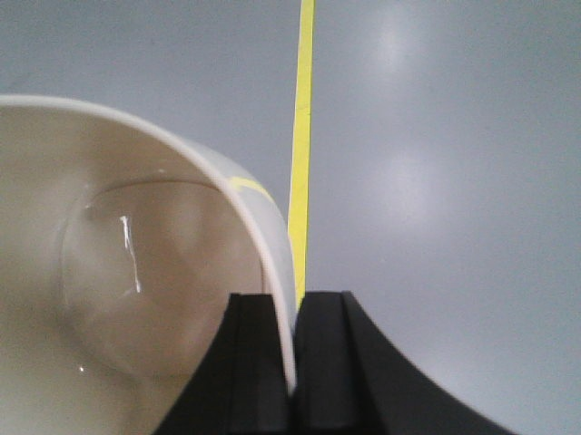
Q1. Can you tell me which is farther away, the surface at 329,230 or the white bin @ 136,273?
A1. surface at 329,230

Q2. Quick one: depth of the surface at 44,275 in millimetres?
A2. 182

Q3. Estimate the camera's range to the surface at 218,256. (in millimetres)
A3. 198

Q4. Give me the range from the camera to the surface at 557,207. (in millimetres)
A4. 1013

